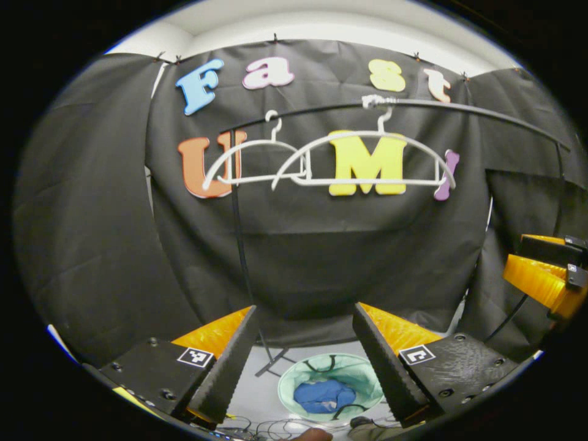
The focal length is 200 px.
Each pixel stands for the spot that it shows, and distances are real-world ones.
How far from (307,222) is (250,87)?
701 mm

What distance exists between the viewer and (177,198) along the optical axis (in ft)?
2.35

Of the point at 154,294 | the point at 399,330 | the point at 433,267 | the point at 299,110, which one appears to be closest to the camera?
the point at 399,330

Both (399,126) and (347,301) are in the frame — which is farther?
(347,301)

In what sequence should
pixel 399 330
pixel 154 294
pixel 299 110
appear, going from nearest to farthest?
pixel 399 330 → pixel 299 110 → pixel 154 294

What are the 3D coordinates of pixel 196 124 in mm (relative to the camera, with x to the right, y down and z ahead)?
(-413, -457, 653)

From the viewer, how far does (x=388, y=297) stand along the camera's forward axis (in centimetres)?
86.2

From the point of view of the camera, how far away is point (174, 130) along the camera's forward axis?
0.65 m

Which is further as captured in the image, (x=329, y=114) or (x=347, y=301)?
(x=347, y=301)

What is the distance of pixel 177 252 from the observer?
0.80 meters

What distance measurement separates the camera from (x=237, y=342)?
0.10m

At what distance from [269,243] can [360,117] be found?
70.1 cm

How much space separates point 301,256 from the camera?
818 millimetres

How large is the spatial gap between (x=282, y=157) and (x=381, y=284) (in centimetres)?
79.6

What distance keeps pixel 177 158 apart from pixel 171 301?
72.9cm

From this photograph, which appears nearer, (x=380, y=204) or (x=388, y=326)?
(x=388, y=326)

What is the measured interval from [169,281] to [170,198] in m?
0.42

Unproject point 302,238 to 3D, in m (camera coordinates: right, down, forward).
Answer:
(0.036, 0.084, 0.798)

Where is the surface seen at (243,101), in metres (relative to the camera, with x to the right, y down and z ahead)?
(-0.213, -0.543, 0.637)

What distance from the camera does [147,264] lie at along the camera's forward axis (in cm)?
61.6

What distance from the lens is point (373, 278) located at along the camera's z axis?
0.84 meters

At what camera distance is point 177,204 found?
0.72 meters

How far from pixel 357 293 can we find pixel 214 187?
0.84m
